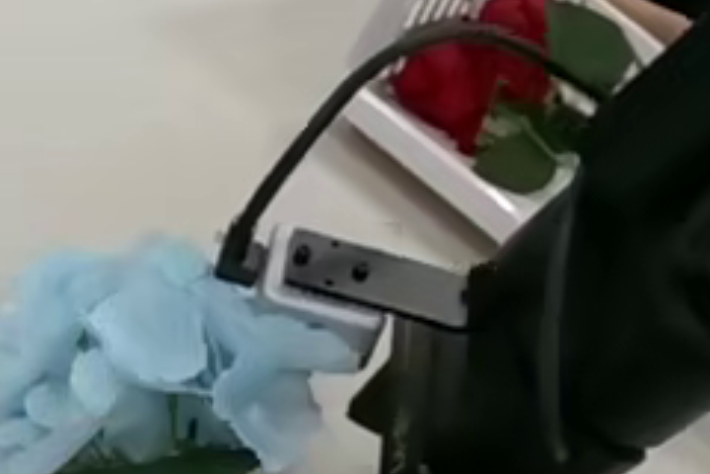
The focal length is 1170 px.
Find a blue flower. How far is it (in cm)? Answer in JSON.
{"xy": [146, 354], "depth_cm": 36.6}
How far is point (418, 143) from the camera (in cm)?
72.5
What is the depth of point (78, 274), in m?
0.392
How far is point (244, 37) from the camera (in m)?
0.782
